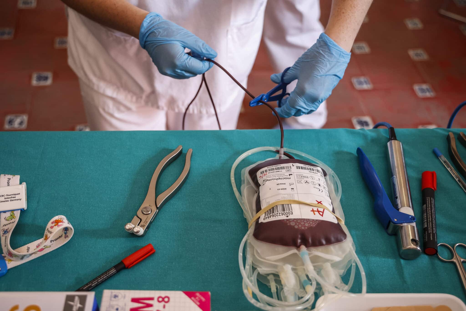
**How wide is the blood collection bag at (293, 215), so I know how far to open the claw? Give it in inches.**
5.2 in

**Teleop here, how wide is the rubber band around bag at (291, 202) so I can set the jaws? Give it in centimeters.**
0.5 cm

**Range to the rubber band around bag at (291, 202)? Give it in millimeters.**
645 mm

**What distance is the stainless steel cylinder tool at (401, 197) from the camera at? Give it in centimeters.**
70.4 cm

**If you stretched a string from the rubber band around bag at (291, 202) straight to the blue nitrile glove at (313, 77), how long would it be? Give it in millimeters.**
252 mm

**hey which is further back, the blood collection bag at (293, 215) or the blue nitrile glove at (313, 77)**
the blue nitrile glove

